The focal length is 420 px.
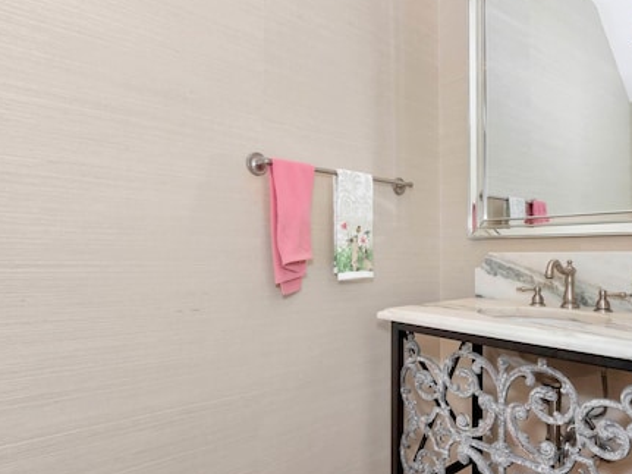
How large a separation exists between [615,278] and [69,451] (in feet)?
4.70

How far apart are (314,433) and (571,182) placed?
1139 millimetres

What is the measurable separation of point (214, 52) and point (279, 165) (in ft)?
1.09

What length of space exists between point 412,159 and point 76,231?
111 centimetres

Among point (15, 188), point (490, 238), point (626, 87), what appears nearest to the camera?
point (15, 188)

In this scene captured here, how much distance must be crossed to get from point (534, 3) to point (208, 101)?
1163 millimetres

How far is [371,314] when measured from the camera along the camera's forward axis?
146 cm

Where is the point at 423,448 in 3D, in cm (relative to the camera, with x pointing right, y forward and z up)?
(32, 122, -63)

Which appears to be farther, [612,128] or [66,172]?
[612,128]

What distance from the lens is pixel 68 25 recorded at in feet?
3.23

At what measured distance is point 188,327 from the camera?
1106 millimetres

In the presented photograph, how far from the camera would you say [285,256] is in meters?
1.20

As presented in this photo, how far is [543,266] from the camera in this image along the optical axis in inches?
51.5

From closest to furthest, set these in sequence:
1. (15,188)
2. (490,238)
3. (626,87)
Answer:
(15,188) → (626,87) → (490,238)

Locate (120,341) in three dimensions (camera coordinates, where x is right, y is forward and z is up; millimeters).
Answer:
(-437, 1026, -239)

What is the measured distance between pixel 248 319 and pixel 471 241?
886mm

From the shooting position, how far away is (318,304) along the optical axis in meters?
1.33

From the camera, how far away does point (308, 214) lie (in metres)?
1.27

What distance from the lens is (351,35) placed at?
4.68 feet

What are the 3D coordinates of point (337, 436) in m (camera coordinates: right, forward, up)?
(0.08, 1.36, -0.65)

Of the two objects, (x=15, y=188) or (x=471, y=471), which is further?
(x=471, y=471)

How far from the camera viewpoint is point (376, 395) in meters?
1.47

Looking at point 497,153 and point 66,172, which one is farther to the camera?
point 497,153
